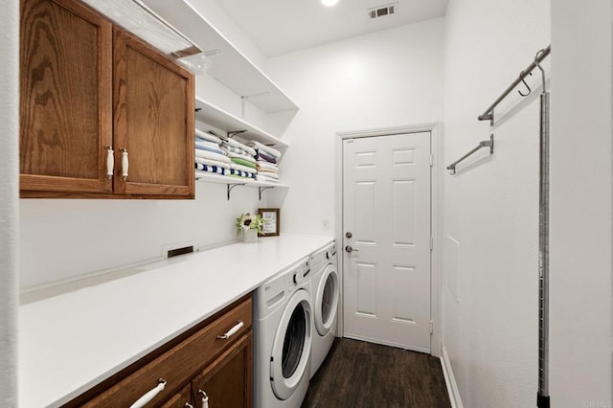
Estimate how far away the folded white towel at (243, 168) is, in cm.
198.5
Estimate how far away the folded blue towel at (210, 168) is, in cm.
165.2
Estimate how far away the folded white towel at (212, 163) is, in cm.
164.9
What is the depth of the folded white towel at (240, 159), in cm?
203.7
